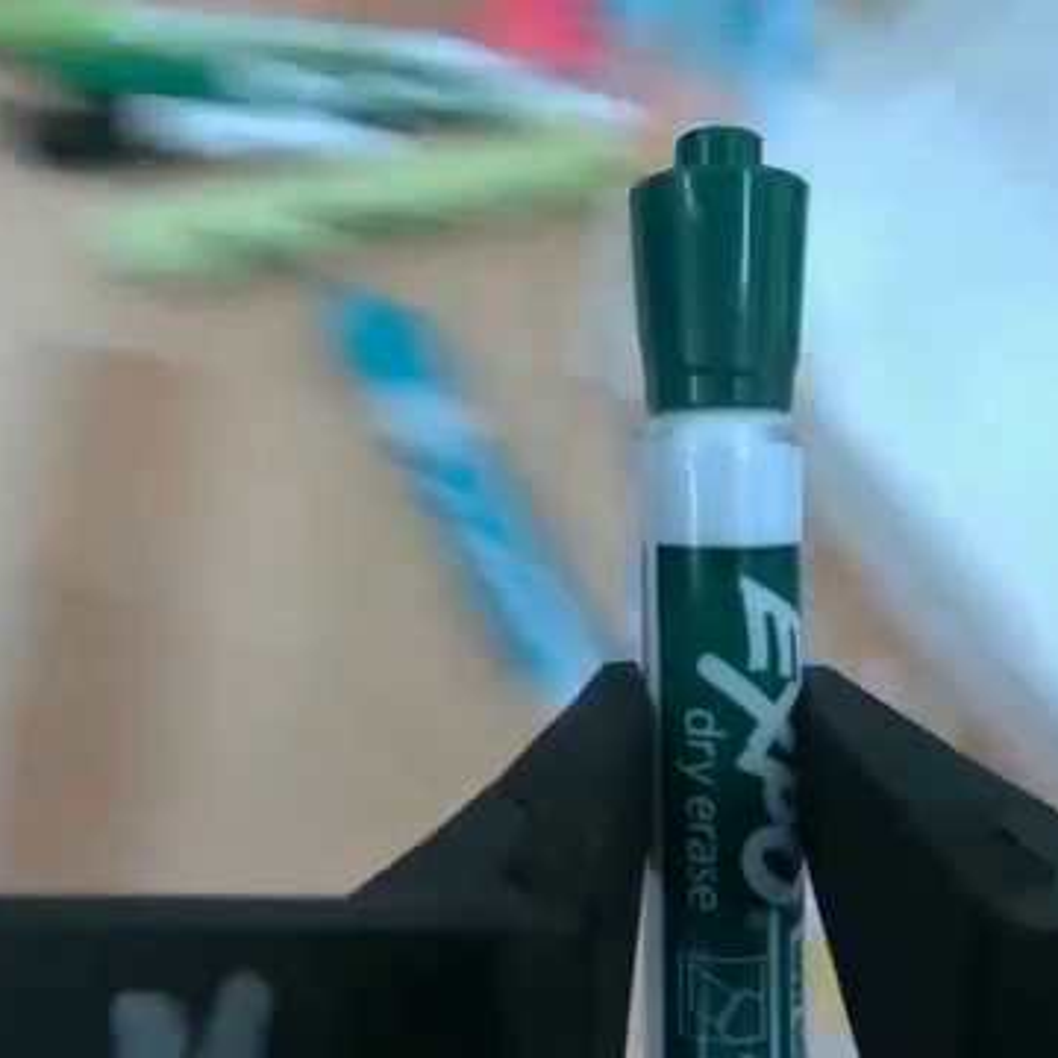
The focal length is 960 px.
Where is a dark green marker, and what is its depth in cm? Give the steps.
Position in the image: (718, 442)
Opposite edges: (648, 592), (797, 592)
Apparent size = 797 - 648 = 149 px
Physical size ≈ 1.5 cm
Distance = focal length · physical size / apparent size = 960 · 1.5 / 149 = 9.7 cm
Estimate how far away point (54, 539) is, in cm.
21.5
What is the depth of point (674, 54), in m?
0.26
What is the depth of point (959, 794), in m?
0.07
